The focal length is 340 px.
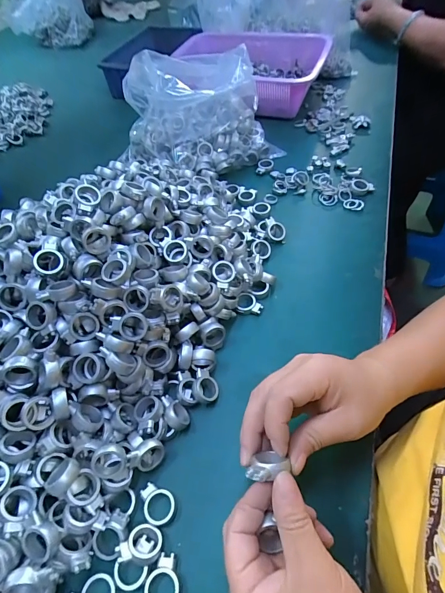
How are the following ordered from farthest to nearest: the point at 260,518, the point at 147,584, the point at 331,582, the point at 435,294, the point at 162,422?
1. the point at 435,294
2. the point at 162,422
3. the point at 147,584
4. the point at 260,518
5. the point at 331,582

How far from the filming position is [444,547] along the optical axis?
0.582 feet

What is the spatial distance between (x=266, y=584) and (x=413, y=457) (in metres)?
0.145

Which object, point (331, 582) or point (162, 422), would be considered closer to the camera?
point (331, 582)

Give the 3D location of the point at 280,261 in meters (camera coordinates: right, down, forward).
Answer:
(0.075, -0.045, 0.440)

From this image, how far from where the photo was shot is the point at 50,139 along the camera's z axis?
0.700 m

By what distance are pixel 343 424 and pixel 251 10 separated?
2.716 feet

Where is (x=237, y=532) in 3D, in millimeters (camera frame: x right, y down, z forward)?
(9, 146, 210)

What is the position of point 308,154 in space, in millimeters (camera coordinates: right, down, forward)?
(141, -234, 563)

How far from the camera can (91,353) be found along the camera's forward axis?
297 millimetres

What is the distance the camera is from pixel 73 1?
98.6 cm

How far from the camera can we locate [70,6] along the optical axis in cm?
96.7

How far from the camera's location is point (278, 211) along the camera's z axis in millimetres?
500

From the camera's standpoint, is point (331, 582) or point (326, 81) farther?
point (326, 81)

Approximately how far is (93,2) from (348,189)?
3.895ft

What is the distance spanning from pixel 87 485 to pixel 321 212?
1.410 ft

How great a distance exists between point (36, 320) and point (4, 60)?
39.87 inches

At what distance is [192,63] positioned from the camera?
0.529 m

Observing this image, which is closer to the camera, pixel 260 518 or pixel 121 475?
pixel 260 518

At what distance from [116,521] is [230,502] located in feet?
0.306

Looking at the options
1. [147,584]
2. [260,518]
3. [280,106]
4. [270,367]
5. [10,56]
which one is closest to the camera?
[260,518]

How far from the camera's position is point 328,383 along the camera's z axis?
0.236 meters

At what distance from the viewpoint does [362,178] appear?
50.5 cm
